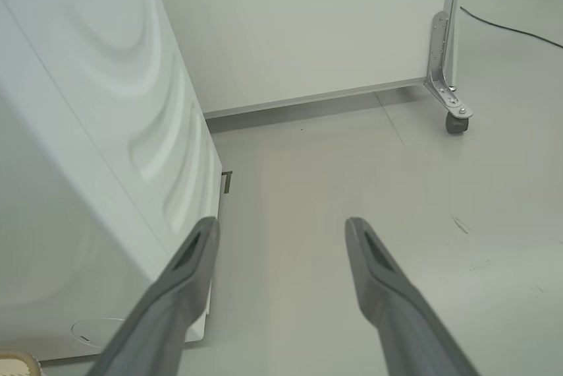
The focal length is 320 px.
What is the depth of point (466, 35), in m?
1.149
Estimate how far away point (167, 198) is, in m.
0.440
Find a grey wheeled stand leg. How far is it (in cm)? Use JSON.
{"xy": [461, 113], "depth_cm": 72.1}
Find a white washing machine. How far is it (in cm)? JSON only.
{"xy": [30, 137], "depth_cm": 22.5}
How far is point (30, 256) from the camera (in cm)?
31.3
